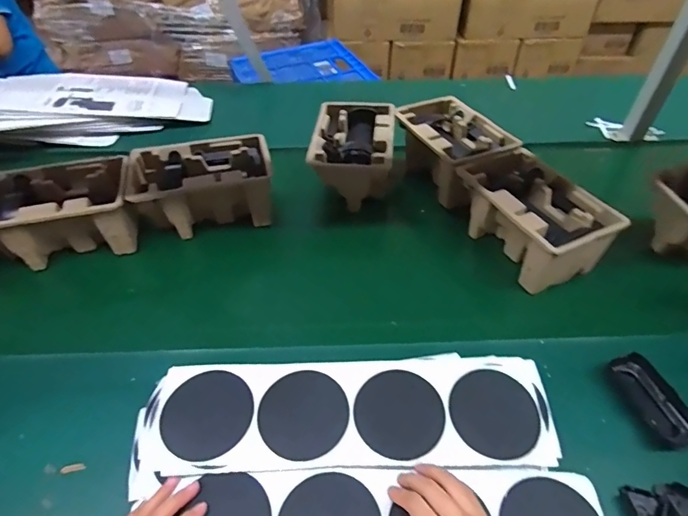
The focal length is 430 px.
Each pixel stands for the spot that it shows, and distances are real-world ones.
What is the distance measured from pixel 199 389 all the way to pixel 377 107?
24.59 inches

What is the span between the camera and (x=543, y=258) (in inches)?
23.45

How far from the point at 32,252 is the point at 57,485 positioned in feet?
1.221

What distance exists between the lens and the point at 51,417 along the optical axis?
1.673ft

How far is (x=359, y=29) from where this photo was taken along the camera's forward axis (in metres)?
1.750

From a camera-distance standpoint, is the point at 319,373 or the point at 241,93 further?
the point at 241,93

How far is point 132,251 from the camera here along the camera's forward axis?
0.725 m

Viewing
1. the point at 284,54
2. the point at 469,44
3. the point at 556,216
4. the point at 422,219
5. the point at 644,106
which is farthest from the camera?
the point at 469,44

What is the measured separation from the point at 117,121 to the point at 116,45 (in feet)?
3.721

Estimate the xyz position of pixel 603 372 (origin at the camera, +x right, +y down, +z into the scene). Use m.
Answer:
(0.333, 0.147, 0.552)

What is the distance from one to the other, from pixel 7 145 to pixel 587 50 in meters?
2.499

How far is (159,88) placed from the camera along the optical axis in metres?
1.128

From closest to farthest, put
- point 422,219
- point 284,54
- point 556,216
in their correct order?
point 556,216
point 422,219
point 284,54

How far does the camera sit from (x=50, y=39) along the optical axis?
71.18 inches

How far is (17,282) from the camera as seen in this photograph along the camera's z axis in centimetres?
67.7

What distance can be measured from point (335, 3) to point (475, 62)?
633 millimetres

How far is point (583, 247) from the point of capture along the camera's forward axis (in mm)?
600

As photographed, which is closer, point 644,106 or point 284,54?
point 644,106

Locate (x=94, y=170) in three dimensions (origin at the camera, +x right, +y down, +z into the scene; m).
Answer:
(-0.414, -0.146, 0.714)

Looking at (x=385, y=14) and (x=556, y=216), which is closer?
(x=556, y=216)

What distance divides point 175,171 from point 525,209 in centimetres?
55.9

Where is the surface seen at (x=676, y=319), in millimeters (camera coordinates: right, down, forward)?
(529, 98, 685)

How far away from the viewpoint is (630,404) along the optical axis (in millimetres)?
530
